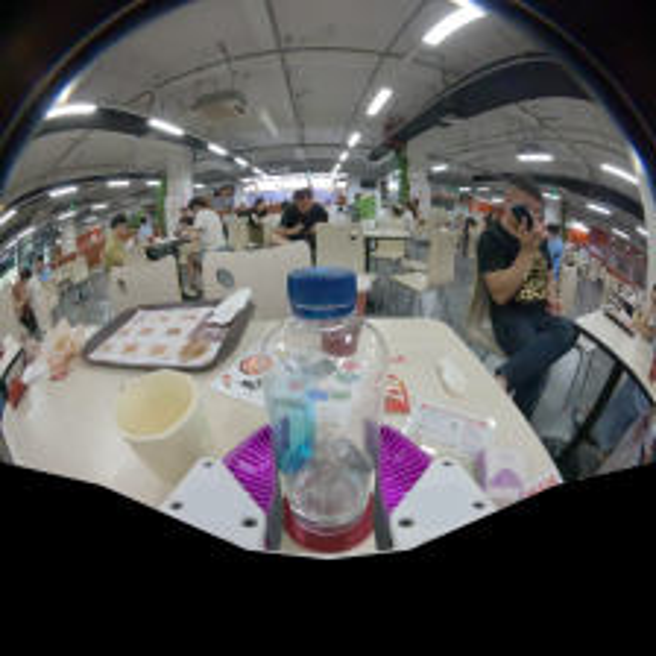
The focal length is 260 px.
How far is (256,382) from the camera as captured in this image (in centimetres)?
35.9

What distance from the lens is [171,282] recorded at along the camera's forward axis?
738mm

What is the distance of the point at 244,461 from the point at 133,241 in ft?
10.398

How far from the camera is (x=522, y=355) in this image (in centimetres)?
66.0

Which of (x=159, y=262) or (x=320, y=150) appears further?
(x=320, y=150)

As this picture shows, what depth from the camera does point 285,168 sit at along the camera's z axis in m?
6.520

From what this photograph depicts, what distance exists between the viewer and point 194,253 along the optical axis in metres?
2.650

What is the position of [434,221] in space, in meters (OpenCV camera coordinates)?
(2.535, -2.540, 5.425)

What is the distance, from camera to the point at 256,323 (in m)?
0.528

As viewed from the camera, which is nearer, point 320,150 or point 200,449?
point 200,449

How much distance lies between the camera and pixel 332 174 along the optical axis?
22.256ft

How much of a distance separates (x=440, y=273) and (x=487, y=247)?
0.860 m

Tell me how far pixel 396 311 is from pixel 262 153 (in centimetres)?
667.7

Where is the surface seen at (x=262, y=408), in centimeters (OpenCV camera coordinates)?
(-8.7, 10.6, 31.2)

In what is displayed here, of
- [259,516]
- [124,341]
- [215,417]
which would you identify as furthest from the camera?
[124,341]

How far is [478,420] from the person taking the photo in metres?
0.280

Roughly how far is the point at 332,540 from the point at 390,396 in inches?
8.32

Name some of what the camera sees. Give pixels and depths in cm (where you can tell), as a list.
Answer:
- white table (103, 411)
- cream paper cup (159, 420): 20.9 cm
- grey tray (162, 335): 46.5 cm
- clear plastic water bottle (323, 411)
- seated person (522, 288)
- crumpled clear plastic wrapper (458, 440)
